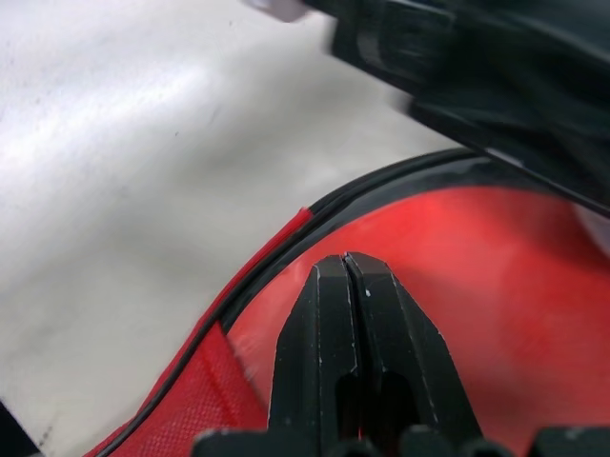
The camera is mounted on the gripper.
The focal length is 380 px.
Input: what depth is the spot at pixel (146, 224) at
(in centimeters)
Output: 14.6 centimeters
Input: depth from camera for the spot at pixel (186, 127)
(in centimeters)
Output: 17.2 centimeters
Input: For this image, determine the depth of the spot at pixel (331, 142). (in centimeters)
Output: 15.6 centimeters
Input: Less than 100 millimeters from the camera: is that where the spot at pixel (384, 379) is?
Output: Yes
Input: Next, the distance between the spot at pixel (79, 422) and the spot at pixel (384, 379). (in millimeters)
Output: 103 millimeters
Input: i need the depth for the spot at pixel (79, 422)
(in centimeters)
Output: 11.4 centimeters
